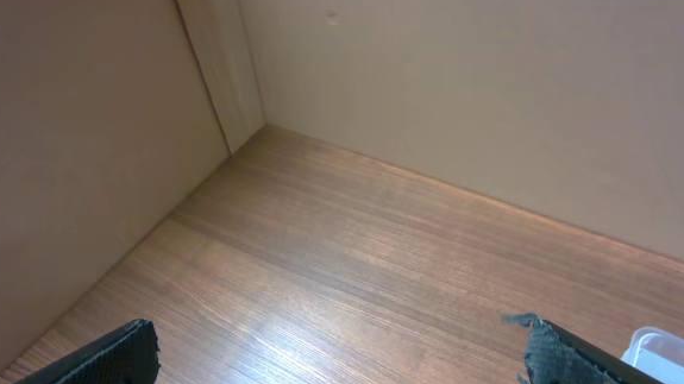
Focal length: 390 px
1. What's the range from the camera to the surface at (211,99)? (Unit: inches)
26.7 inches.
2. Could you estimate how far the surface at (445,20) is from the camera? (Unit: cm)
47.7 centimetres.
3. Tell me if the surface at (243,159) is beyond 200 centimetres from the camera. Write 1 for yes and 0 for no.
0
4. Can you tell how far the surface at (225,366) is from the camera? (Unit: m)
0.482 metres.
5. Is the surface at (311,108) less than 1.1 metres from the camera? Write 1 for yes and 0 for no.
1
